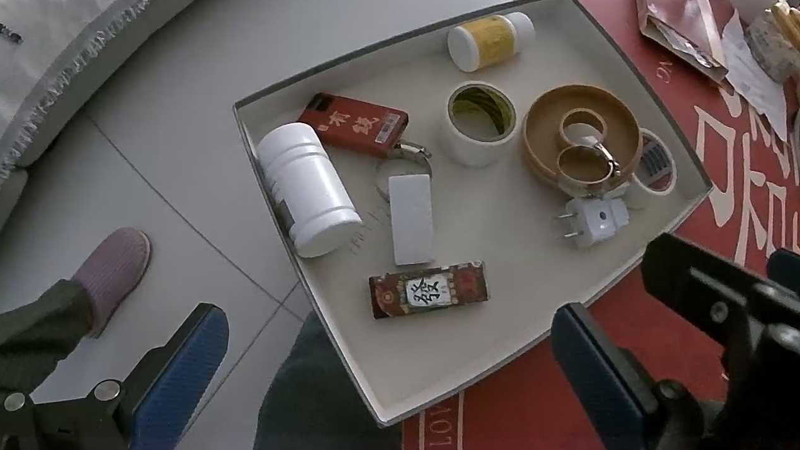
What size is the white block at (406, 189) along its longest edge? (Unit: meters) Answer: Around 0.051 meters long.
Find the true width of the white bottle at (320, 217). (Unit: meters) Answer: Somewhere near 0.039 meters.
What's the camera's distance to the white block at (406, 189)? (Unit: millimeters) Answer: It's about 218 millimeters away.
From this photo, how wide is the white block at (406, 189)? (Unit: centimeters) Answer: Something like 2.3 centimeters.
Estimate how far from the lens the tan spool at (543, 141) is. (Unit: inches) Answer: I'd estimate 9.6 inches.
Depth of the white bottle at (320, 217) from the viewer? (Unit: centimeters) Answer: That's 19.5 centimeters.
